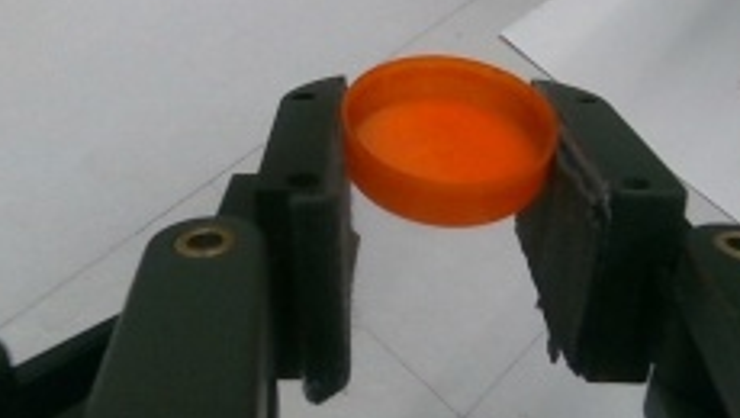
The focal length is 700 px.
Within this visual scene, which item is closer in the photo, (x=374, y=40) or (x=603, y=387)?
(x=603, y=387)

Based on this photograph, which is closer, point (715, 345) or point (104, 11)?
point (715, 345)

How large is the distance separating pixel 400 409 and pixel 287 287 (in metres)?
0.088

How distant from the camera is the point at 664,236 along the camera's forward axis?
75 mm

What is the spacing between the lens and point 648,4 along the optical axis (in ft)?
0.783

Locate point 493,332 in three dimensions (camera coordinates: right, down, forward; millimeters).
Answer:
(30, 30, 170)

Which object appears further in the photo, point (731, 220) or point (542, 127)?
point (731, 220)

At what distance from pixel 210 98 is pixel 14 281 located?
0.075 m

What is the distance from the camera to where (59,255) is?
0.181 metres

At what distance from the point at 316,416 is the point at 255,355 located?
105mm

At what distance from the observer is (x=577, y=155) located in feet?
0.279

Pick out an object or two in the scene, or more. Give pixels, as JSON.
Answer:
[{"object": "round orange cap", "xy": [452, 139]}]

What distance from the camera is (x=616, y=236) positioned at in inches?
2.97

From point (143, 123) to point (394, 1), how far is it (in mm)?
93

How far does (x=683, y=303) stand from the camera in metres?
0.070

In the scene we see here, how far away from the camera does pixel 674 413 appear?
0.075m

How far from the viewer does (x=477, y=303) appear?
17.5 centimetres

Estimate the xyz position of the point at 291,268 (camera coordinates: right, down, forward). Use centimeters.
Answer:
(-0.9, 0.7, 8.0)
